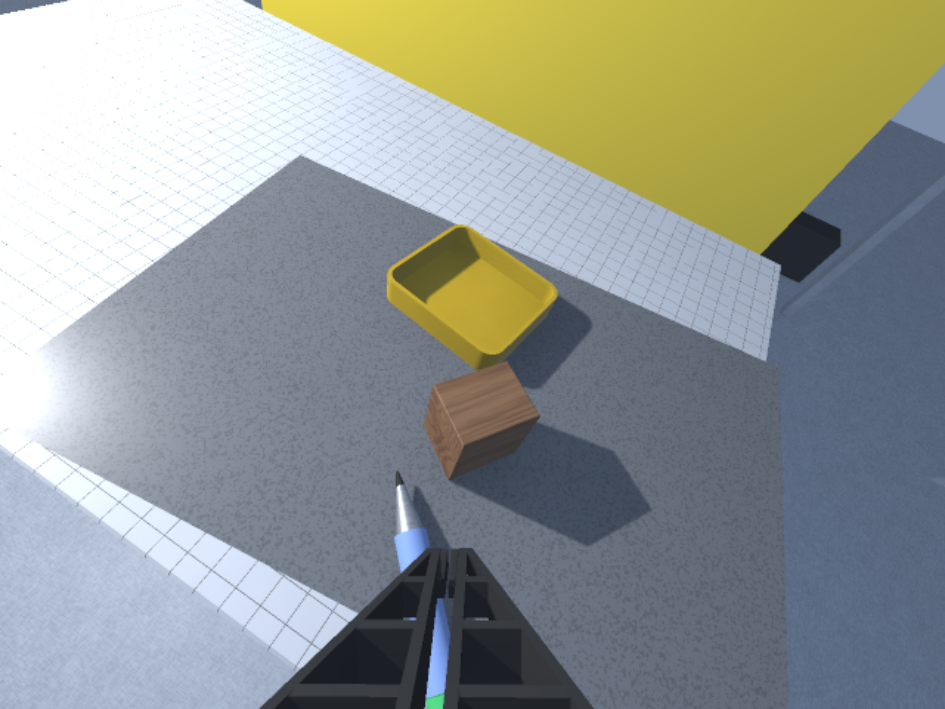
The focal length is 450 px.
| fingertip line-up move for the block | Right: 1 centimetre and up: 1 centimetre. |
| the tray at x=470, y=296 fingertip range | 26 centimetres. |
| the marker L/R of the gripper | Left. |
| end effector tip to the spot at x=620, y=544 distance | 19 centimetres. |
